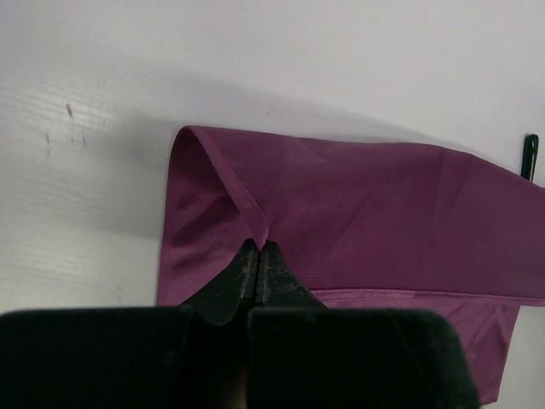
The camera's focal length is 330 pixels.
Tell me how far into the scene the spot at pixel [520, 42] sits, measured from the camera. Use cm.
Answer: 36.2cm
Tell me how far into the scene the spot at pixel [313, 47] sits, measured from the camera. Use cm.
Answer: 26.8cm
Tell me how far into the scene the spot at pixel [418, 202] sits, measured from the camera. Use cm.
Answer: 30.1cm
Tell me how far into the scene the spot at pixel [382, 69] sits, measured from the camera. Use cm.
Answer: 29.8cm
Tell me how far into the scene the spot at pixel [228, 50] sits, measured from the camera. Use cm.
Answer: 24.3cm
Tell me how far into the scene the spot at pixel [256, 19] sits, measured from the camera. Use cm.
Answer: 24.6cm
